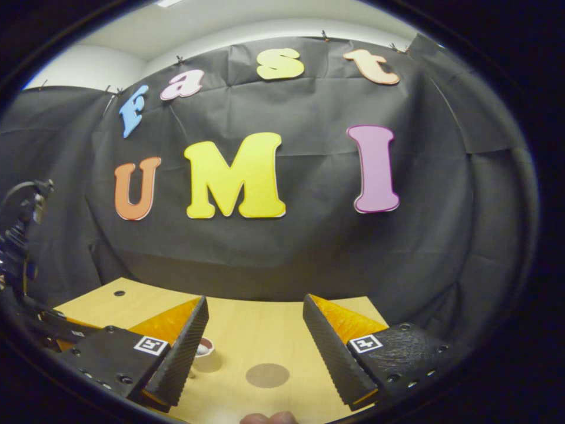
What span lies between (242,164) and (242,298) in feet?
1.717

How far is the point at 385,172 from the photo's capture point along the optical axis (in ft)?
1.739

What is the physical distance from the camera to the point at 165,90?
61.4 centimetres

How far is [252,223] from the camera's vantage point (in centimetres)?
58.5

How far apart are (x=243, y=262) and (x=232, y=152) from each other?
41.4 cm

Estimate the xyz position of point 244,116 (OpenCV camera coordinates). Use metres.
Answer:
(-0.124, -0.390, 0.596)

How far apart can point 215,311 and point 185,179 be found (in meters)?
0.524

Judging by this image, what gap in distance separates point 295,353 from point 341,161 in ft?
2.005

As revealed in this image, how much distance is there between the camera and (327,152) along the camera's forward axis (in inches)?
22.01

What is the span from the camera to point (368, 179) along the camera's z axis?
0.537m

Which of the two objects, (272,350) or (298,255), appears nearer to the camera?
(272,350)

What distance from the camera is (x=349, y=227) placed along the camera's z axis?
1.817 feet

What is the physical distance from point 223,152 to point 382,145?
53.6cm

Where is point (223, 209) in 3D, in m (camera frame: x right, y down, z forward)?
(-0.190, -0.008, 0.593)

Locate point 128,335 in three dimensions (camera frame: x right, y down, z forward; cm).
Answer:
(-7.5, 7.3, 5.1)

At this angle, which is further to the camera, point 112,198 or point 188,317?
point 112,198

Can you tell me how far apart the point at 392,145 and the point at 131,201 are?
1020 mm

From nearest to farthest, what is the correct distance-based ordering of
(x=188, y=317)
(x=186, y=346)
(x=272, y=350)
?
(x=186, y=346) < (x=188, y=317) < (x=272, y=350)

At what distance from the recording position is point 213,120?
60.2 cm

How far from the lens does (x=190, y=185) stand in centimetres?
60.0

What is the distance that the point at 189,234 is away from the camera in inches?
23.33

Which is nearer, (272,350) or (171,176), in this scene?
(272,350)

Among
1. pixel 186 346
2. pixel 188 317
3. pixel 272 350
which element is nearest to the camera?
pixel 186 346
